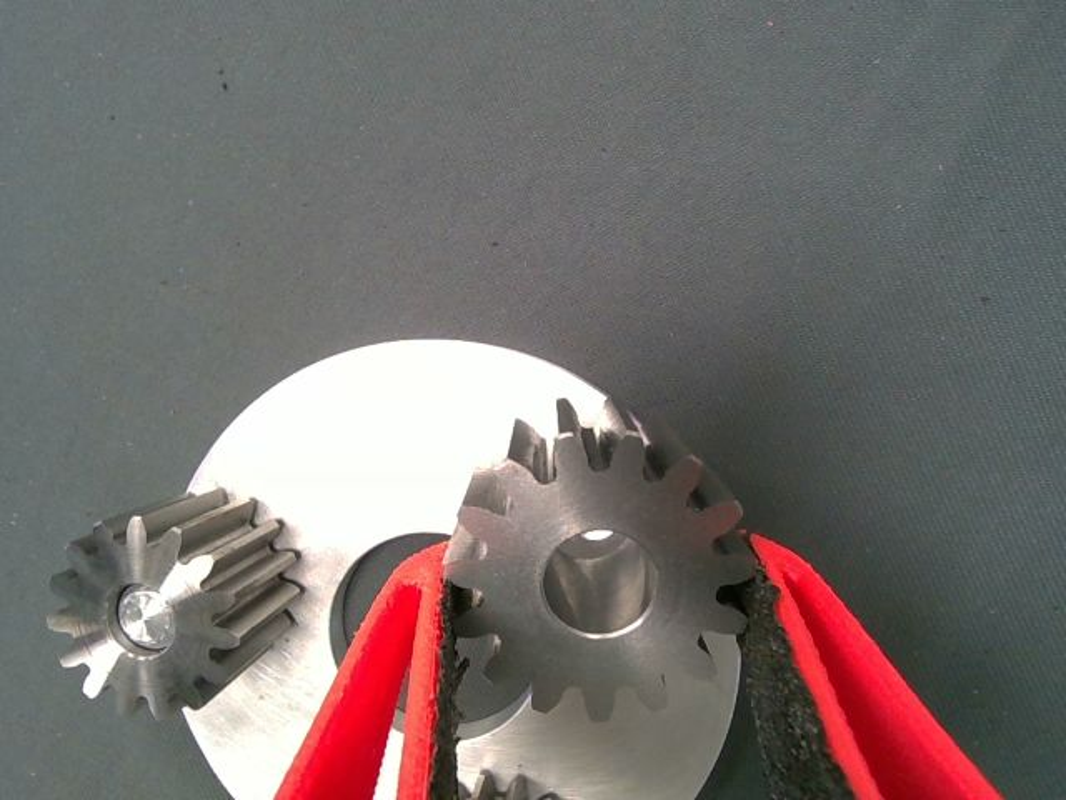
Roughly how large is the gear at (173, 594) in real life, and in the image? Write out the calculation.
Physical size ~ 4.1 cm
Opposite edges: (146, 507), (207, 701)
Apparent size = sqrt((207 - 146)**2 + (701 - 507)**2) = 203 px
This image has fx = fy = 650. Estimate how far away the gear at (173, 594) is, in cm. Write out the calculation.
Depth = focal length * physical size / apparent size = 650 * 4.1 / 203 = 13.1 cm
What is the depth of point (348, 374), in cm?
14.5
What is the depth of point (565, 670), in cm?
8.6
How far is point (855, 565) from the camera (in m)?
0.143
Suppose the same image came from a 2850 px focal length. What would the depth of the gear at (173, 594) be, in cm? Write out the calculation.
Depth = focal length * physical size / apparent size = 2850 * 4.1 / 203 = 57.6 cm
